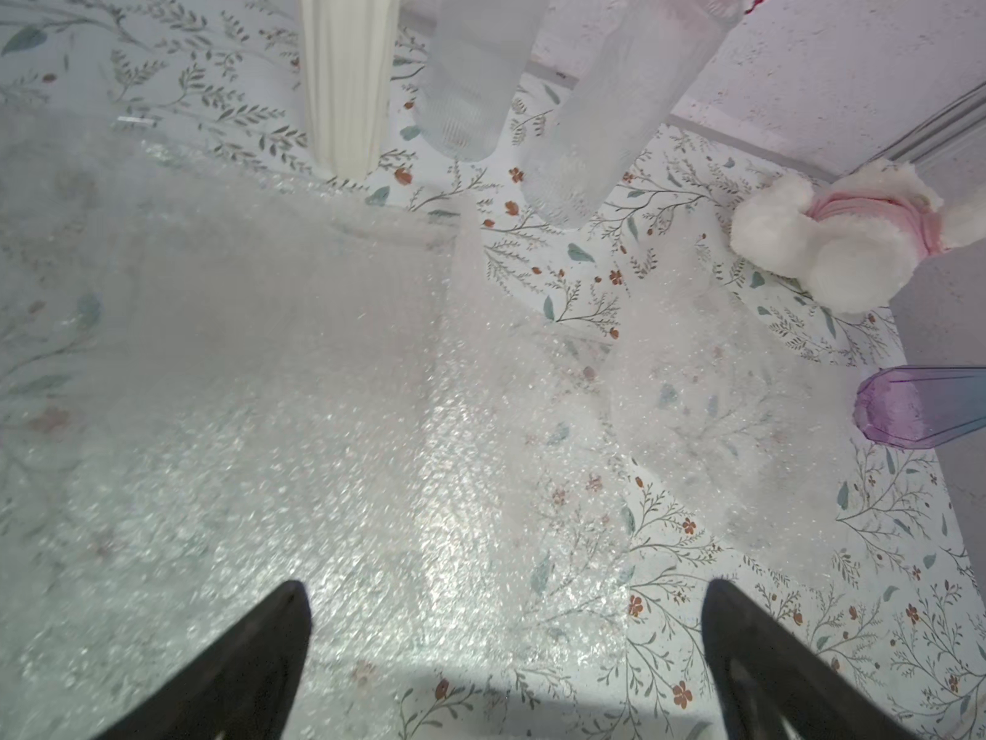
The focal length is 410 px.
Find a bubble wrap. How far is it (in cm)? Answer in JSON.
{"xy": [731, 414], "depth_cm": 43.1}
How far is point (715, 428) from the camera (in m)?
0.418
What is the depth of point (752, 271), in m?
0.507
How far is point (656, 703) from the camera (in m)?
0.319
